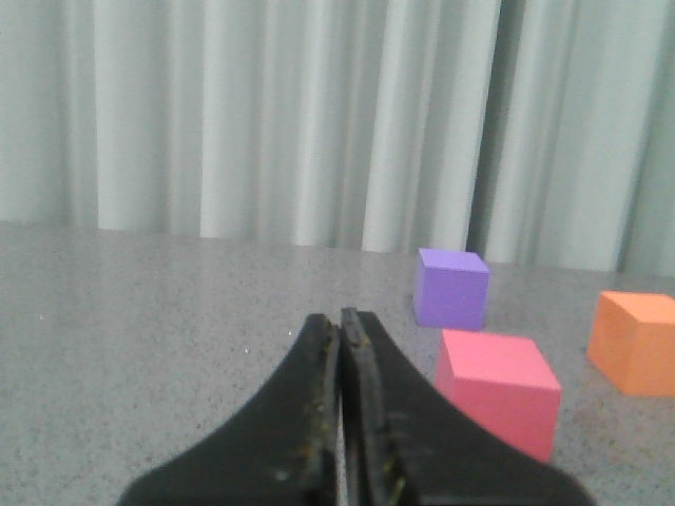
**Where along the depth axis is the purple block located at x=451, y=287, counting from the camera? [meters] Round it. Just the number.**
0.49

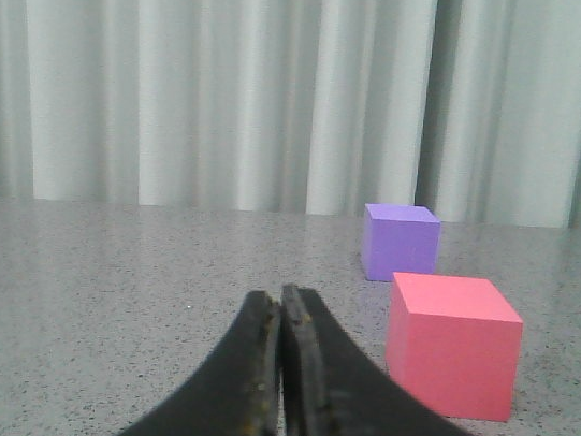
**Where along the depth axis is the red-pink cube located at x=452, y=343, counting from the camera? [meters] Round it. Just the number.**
0.29

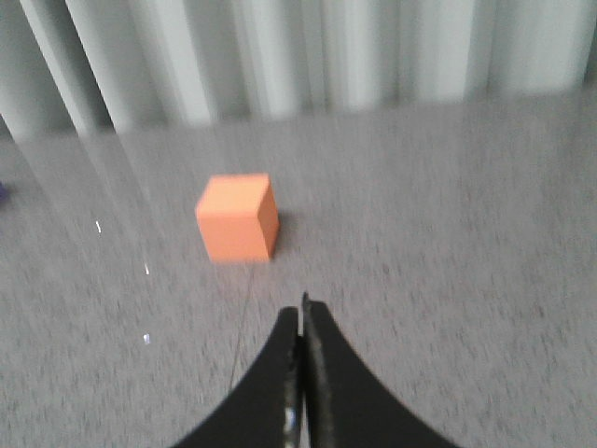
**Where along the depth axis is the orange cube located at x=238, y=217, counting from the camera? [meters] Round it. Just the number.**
0.42

